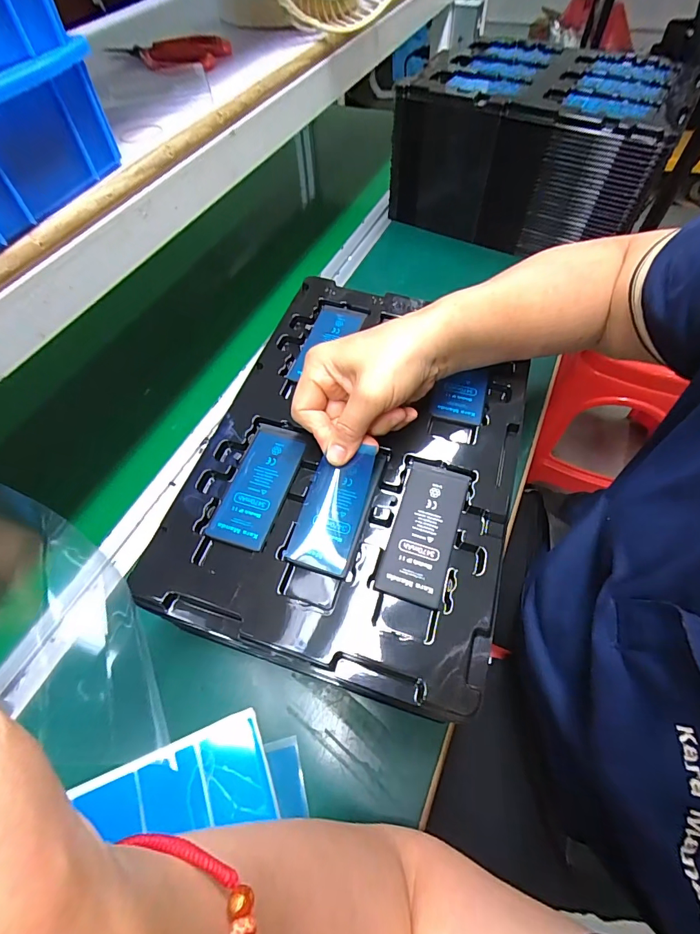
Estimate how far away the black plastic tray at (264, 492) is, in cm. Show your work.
Opposite edges: (420, 301), (283, 666)
Real span: about 30.4 cm
Span in the image = sqrt((420 - 283)^2 + (666 - 301)^2) = 390 px
Focal length: about 420 px
Depth = focal length * real span / span in the image = 420 * 30.4 / 390 = 32.7 cm
